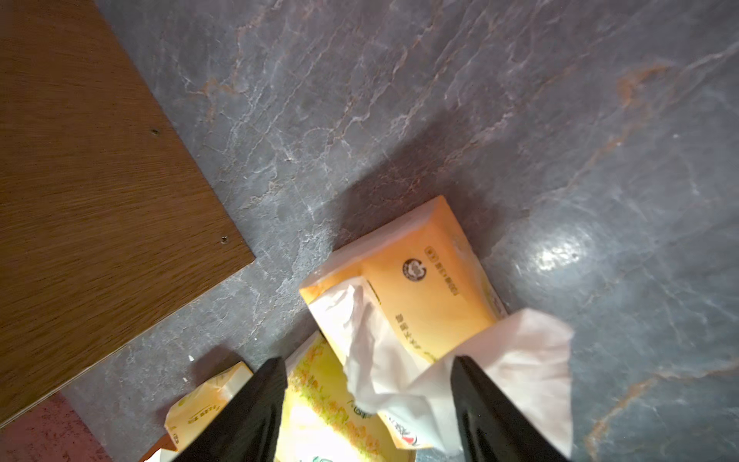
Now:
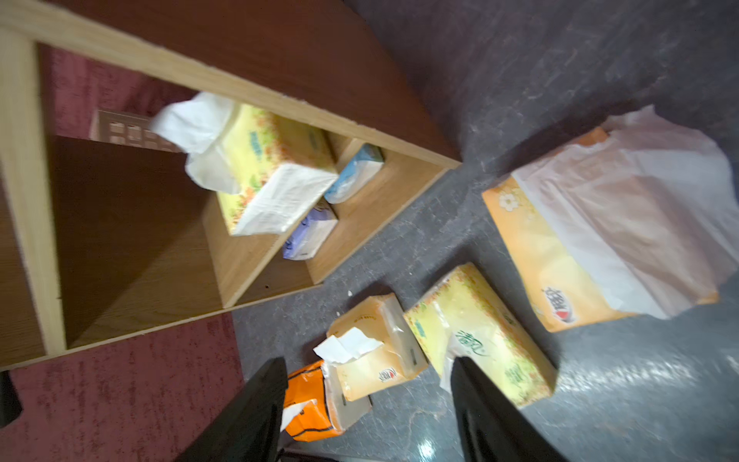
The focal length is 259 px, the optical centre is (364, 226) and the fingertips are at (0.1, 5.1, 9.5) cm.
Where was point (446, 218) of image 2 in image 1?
[281, 277]
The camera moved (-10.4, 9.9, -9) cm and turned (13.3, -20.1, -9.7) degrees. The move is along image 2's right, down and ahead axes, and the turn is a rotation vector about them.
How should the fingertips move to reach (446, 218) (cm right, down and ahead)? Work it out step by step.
Same point in image 1: (281, 277)
Lens distortion: small
With the camera's turn undone = (281, 277) rotated by (-13.3, 20.1, 9.7) degrees = (360, 331)
Disparity in y = 331 − 218 = 113 px
Pixels from centre = 331 − 226 = 105 px
Depth = (focal length × move down − pixels from centre × move ahead) / disparity = (259 × 9.9 − 105 × (-9)) / 113 = (2564.1 − (-945)) / 113 = 3509.1 / 113 = 31.1 cm
Right of the camera = (x − centre x) × depth / focal length = (446 − 364) × 31.1 / 259 = 9.8 cm
Down from the camera = (y − centre y) × depth / focal length = (218 − 226) × 31.1 / 259 = -1.0 cm
Offset = (right, down, depth) − fingertips = (9.8, -1.0, 31.1) − (0.1, 5.1, 9.5) = (9.7, -6.1, 21.6) cm
Is that point where the fingertips would close? no
